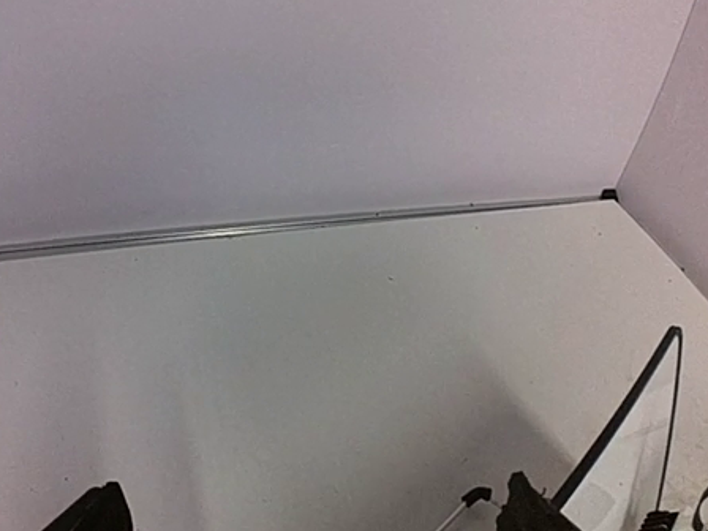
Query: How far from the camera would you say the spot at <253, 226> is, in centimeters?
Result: 65.2 cm.
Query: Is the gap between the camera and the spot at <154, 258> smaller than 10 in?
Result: no
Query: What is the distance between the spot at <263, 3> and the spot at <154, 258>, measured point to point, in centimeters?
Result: About 29.8 cm.
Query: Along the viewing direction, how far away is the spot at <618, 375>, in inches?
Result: 21.6 in from the camera.
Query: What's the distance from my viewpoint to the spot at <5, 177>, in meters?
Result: That's 0.508 m.
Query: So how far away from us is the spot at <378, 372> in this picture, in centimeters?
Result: Estimated at 50.8 cm.
